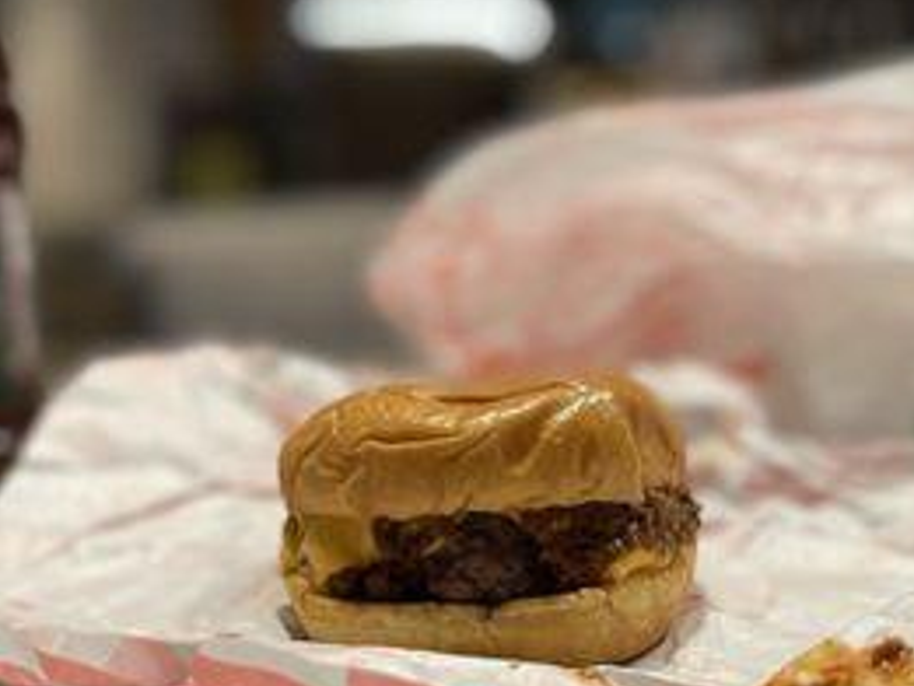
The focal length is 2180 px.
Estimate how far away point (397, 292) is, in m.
0.811
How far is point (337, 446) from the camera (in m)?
0.518
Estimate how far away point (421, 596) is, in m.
0.514
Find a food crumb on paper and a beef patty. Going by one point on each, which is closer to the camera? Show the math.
Food crumb on paper: pixel (870, 684), depth ≈ 43.3 cm
Beef patty: pixel (513, 551), depth ≈ 51.4 cm
Depths: 43.3 < 51.4
Closer: food crumb on paper
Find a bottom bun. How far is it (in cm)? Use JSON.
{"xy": [513, 621], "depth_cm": 49.9}
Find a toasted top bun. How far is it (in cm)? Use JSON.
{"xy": [481, 449], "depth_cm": 50.7}
